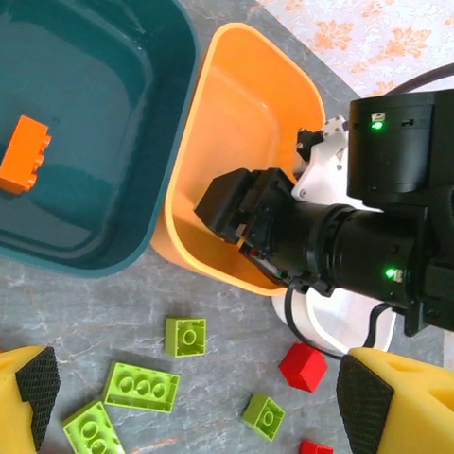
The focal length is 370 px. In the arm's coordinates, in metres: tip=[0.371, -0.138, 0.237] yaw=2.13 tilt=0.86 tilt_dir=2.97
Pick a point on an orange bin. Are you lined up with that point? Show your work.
Orange bin: pixel (255, 98)
Spot straight below the gripper: (14, 313)
Offset right in the picture ≈ 0.245 m
Offset up in the picture ≈ 0.233 m
Picture right, in the arm's axes = (cos(yaw), sin(yaw)) = (cos(2.13), sin(2.13)) = (-0.531, 0.848)
Picture up, in the arm's axes = (-sin(yaw), cos(yaw)) = (-0.848, -0.531)
Move = offset right * picture right + offset up * picture up = 0.245 * (-0.531, 0.848) + 0.233 * (-0.848, -0.531) = (-0.328, 0.084) m
Goal = tip + move = (0.371, -0.138) + (-0.328, 0.084) = (0.043, -0.054) m
Length of the move = sqrt((-0.328)^2 + 0.084^2) = 0.339 m
Lined up (within 0.02 m)? 0.339 >= 0.02, so no
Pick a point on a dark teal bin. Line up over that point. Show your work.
Dark teal bin: pixel (99, 70)
Spot straight below the gripper: (14, 313)
Offset right in the picture ≈ 0.057 m
Offset up in the picture ≈ 0.208 m
Picture right, in the arm's axes = (cos(yaw), sin(yaw)) = (cos(2.13), sin(2.13)) = (-0.531, 0.848)
Picture up, in the arm's axes = (-sin(yaw), cos(yaw)) = (-0.848, -0.531)
Move = offset right * picture right + offset up * picture up = 0.057 * (-0.531, 0.848) + 0.208 * (-0.848, -0.531) = (-0.207, -0.062) m
Goal = tip + move = (0.371, -0.138) + (-0.207, -0.062) = (0.164, -0.200) m
Length of the move = sqrt((-0.207)^2 + (-0.062)^2) = 0.216 m
Lined up before moving (within 0.02 m)? 0.216 >= 0.02, so no
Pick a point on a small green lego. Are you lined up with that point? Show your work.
Small green lego: pixel (133, 387)
Spot straight below the gripper: (14, 313)
Offset right in the picture ≈ 0.092 m
Offset up in the picture ≈ -0.065 m
Picture right, in the arm's axes = (cos(yaw), sin(yaw)) = (cos(2.13), sin(2.13)) = (-0.531, 0.848)
Picture up, in the arm's axes = (-sin(yaw), cos(yaw)) = (-0.848, -0.531)
Move = offset right * picture right + offset up * picture up = 0.092 * (-0.531, 0.848) + (-0.065) * (-0.848, -0.531) = (0.006, 0.113) m
Goal = tip + move = (0.371, -0.138) + (0.006, 0.113) = (0.377, -0.025) m
Length of the move = sqrt(0.006^2 + 0.113^2) = 0.113 m
Lined up (within 0.02 m)? 0.113 >= 0.02, so no
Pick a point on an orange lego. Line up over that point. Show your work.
Orange lego: pixel (24, 156)
Spot straight below the gripper: (14, 313)
Offset right in the picture ≈ -0.007 m, ignoring height (the point only appears right of the landing spot because of the viewpoint)
Offset up in the picture ≈ 0.108 m
Picture right, in the arm's axes = (cos(yaw), sin(yaw)) = (cos(2.13), sin(2.13)) = (-0.531, 0.848)
Picture up, in the arm's axes = (-sin(yaw), cos(yaw)) = (-0.848, -0.531)
Move = offset right * picture right + offset up * picture up = -0.007 * (-0.531, 0.848) + 0.108 * (-0.848, -0.531) = (-0.088, -0.063) m
Goal = tip + move = (0.371, -0.138) + (-0.088, -0.063) = (0.283, -0.201) m
Length of the move = sqrt((-0.088)^2 + (-0.063)^2) = 0.108 m
Lined up before moving (within 0.02 m)? 0.108 >= 0.02, so no
